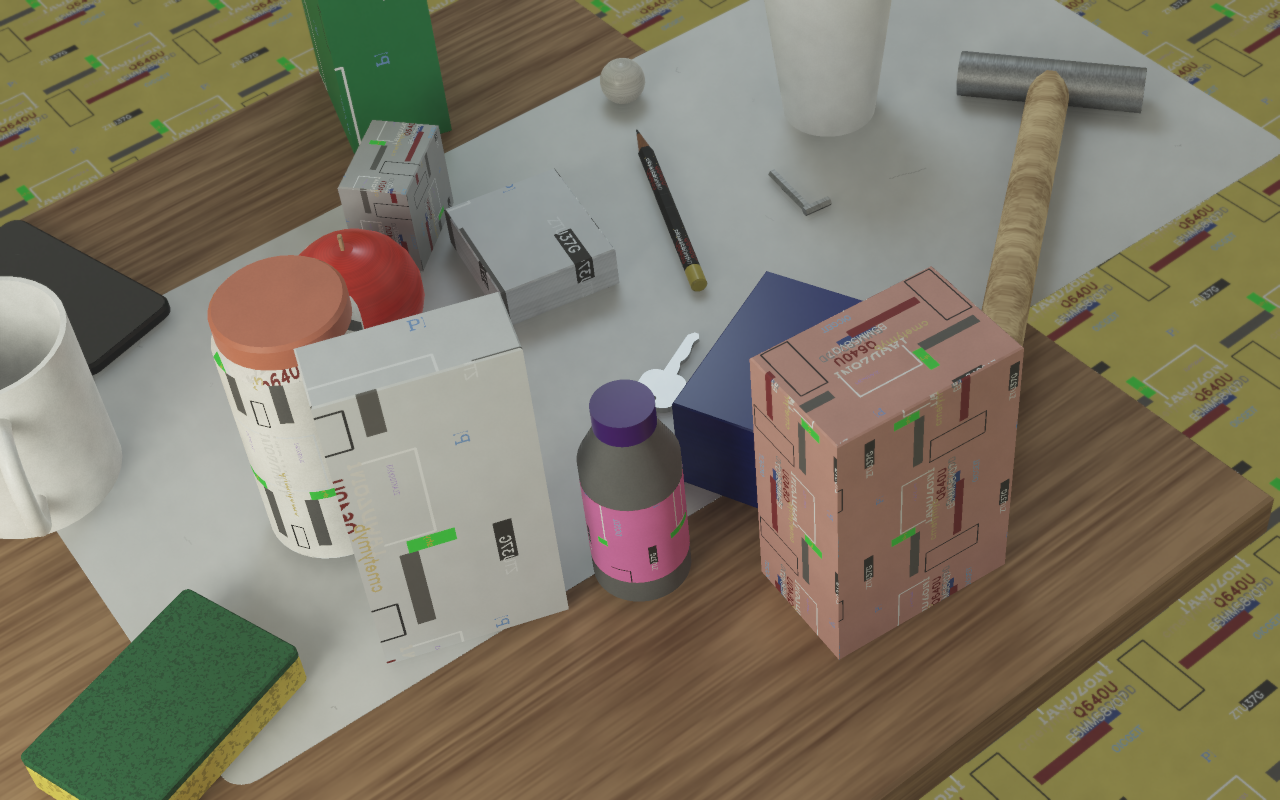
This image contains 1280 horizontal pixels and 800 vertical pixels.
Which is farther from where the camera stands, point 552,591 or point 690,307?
point 690,307

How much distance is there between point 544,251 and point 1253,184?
5.375 ft

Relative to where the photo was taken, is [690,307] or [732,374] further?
[690,307]

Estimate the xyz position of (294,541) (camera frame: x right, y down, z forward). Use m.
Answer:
(-0.172, 0.071, 0.964)

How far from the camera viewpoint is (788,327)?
0.98 metres

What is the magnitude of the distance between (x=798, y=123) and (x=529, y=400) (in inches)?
15.99

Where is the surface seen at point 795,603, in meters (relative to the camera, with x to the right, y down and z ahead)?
(0.074, 0.097, 0.924)

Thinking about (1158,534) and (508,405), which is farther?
(1158,534)

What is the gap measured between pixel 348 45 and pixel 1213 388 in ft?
4.59

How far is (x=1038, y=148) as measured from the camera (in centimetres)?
110.8

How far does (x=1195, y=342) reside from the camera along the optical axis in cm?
229.3

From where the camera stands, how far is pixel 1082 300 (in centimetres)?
235.6

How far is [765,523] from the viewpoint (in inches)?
35.90

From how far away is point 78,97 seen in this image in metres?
2.81

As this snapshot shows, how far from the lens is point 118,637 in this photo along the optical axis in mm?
952

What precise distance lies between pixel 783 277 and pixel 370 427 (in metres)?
0.28

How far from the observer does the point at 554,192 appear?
43.86 inches
